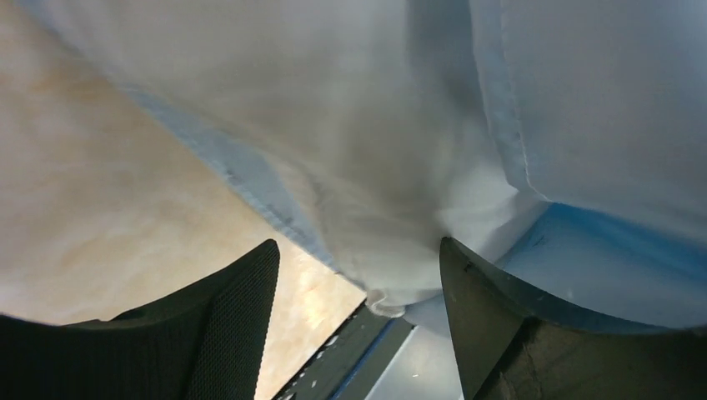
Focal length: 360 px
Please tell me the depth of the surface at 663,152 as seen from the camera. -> 9.8 centimeters
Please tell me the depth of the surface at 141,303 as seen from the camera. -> 18.1 centimeters
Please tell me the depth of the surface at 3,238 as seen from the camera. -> 13.3 centimeters
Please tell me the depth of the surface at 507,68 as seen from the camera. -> 10.6 centimeters
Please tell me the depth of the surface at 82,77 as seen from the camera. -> 14.3 centimeters
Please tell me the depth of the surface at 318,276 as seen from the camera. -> 30.1 centimeters
